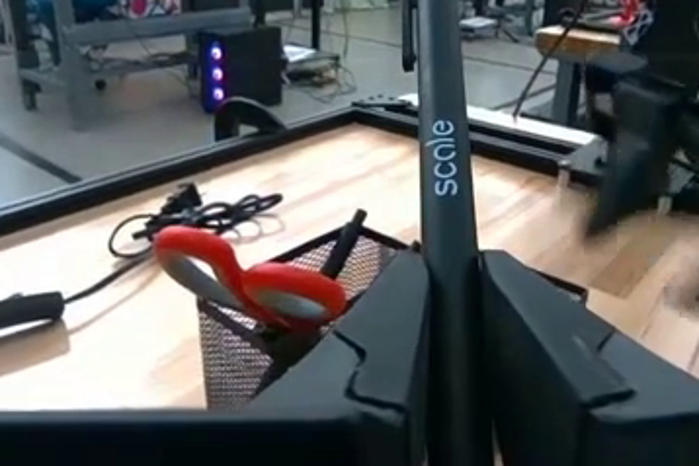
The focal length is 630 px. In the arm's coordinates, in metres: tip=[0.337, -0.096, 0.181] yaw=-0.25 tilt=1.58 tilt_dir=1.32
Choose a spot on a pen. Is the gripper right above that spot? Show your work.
Pen: at (434, 209)
Spot straight below the gripper: (461, 284)
Gap right in the picture ≈ -0.005 m
Gap up in the picture ≈ 0.003 m
Picture right, in the arm's axes = (cos(yaw), sin(yaw)) = (cos(-0.25), sin(-0.25)) = (0.969, -0.247)
Picture up, in the arm's axes = (-sin(yaw), cos(yaw)) = (0.247, 0.969)
Move = gap right × picture right + gap up × picture up = -0.005 × (0.969, -0.247) + 0.003 × (0.247, 0.969) = (-0.004, 0.004) m
Goal = tip + move = (0.337, -0.096) + (-0.004, 0.004) = (0.333, -0.092) m
Length of the move = √((-0.004)² + 0.004²) = 0.006 m
Lined up (within 0.02 m)? 0.006 < 0.02, so yes
